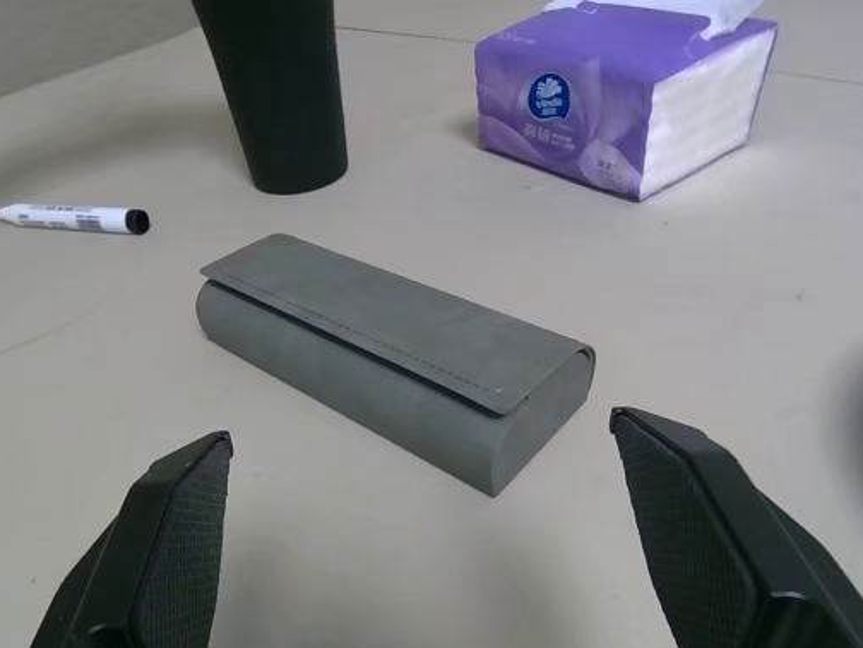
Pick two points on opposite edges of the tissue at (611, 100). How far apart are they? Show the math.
True size ≈ 14.7 cm
Endpoints: (477, 87), (752, 115)
Size in pixels = √((752 − 477)² + (115 − 87)²) = 276 px
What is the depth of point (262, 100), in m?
0.364
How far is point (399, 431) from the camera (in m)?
0.232
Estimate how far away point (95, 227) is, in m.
0.396
